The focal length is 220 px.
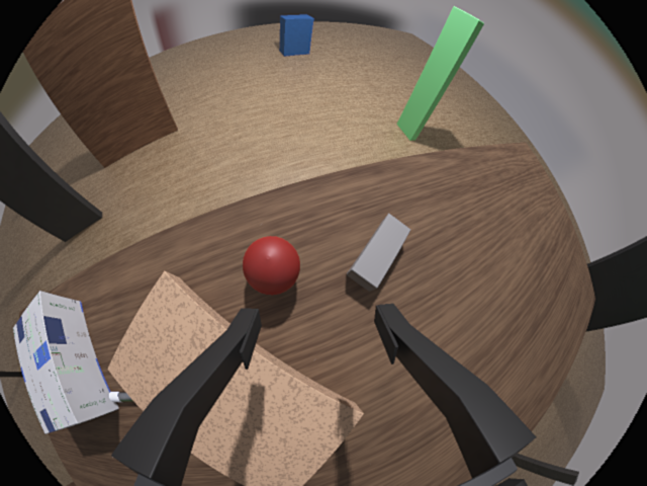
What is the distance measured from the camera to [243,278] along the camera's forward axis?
22.9cm

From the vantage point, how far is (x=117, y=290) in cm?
19.7

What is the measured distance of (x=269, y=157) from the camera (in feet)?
4.46

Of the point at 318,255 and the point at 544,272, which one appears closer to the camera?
the point at 318,255

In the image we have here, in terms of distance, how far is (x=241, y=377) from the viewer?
0.537ft

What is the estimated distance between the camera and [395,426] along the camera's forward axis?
189 millimetres

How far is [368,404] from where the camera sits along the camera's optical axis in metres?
0.20

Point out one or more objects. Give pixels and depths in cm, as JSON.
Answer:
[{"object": "block", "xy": [379, 253], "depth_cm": 23.2}, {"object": "ball", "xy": [271, 265], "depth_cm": 18.3}, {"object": "box", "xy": [255, 407], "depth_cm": 15.5}]

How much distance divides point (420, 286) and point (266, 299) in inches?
7.17

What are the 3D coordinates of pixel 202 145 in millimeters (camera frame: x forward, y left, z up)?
(1343, 881, 712)

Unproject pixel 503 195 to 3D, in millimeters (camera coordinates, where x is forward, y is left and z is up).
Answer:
(340, -368, 96)

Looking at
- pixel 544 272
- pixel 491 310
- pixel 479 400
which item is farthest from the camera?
pixel 544 272

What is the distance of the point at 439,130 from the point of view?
175.3 cm

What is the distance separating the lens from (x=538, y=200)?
369 mm

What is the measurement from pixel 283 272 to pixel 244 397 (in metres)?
0.12

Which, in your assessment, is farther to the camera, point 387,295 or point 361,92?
point 361,92

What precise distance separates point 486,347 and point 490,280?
102 millimetres

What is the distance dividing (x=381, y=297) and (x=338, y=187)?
0.486 feet
